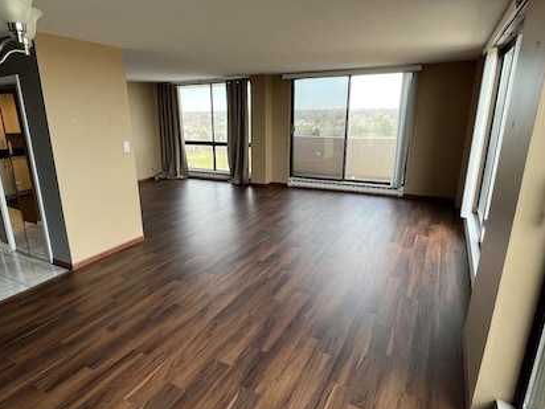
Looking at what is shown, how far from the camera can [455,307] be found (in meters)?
2.77

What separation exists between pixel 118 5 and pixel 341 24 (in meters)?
1.78

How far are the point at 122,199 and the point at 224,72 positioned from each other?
11.1ft

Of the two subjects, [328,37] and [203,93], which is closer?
[328,37]

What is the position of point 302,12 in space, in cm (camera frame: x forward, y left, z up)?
(254, -21, 142)

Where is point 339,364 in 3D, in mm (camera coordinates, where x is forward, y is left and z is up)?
(2124, -409, -1009)

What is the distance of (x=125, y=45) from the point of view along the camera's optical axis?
11.3 ft

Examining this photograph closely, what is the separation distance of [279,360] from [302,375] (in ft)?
0.59

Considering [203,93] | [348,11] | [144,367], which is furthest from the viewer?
[203,93]

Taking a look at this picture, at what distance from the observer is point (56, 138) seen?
9.96 feet

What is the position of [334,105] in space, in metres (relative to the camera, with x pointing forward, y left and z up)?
(6.54, -1.14, 1.89)

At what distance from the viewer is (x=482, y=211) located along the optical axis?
13.1 feet

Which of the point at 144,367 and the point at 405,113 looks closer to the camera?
the point at 144,367

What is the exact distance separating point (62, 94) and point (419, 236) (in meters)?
4.29

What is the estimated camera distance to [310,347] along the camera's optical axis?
7.46 ft

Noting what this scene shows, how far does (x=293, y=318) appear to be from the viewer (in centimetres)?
259

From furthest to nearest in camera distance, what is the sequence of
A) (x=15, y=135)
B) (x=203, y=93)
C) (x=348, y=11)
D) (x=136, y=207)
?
(x=203, y=93) > (x=136, y=207) > (x=15, y=135) > (x=348, y=11)

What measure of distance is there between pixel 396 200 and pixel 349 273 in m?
3.16

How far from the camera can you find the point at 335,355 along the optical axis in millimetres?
2206

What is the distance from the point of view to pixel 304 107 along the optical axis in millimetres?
6779

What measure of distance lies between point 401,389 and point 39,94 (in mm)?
3646

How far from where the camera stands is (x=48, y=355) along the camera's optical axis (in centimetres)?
212

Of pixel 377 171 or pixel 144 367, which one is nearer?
pixel 144 367
